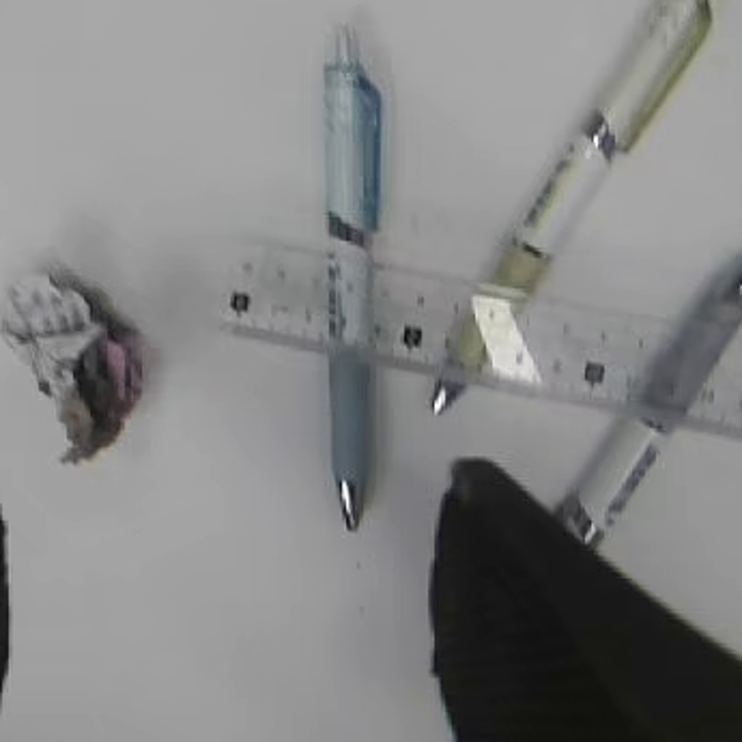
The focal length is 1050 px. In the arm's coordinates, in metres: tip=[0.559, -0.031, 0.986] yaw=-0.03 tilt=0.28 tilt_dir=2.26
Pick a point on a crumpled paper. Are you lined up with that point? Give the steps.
Crumpled paper: at (74, 362)
Spot straight below the gripper: (324, 224)
Error right in the picture ≈ -0.068 m
Error up in the picture ≈ -0.038 m
Picture right, in the arm's axes = (cos(yaw), sin(yaw)) = (cos(-0.03), sin(-0.03)) = (1.000, -0.030)
Picture up, in the arm's axes = (-sin(yaw), cos(yaw)) = (0.030, 1.000)
Move = error right · picture right + error up · picture up = -0.068 · (1.000, -0.030) + (-0.038) · (0.030, 1.000) = (-0.069, -0.036) m
Target = tip + move = (0.559, -0.031) + (-0.069, -0.036) = (0.490, -0.067) m
Distance to move = √((-0.069)² + (-0.036)²) = 0.078 m
Lined up (within 0.02 m)? 0.078 ≥ 0.02, so no
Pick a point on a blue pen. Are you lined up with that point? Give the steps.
Blue pen: at (349, 274)
Spot straight below the gripper: (324, 224)
Error right in the picture ≈ 0.008 m
Error up in the picture ≈ -0.014 m
Picture right, in the arm's axes = (cos(yaw), sin(yaw)) = (cos(-0.03), sin(-0.03)) = (1.000, -0.030)
Picture up, in the arm's axes = (-sin(yaw), cos(yaw)) = (0.030, 1.000)
Move = error right · picture right + error up · picture up = 0.008 · (1.000, -0.030) + (-0.014) · (0.030, 1.000) = (0.008, -0.014) m
Target = tip + move = (0.559, -0.031) + (0.008, -0.014) = (0.567, -0.045) m
Distance to move = √(0.008² + (-0.014)²) = 0.016 m
Lined up (within 0.02 m)? 0.016 < 0.02, so yes
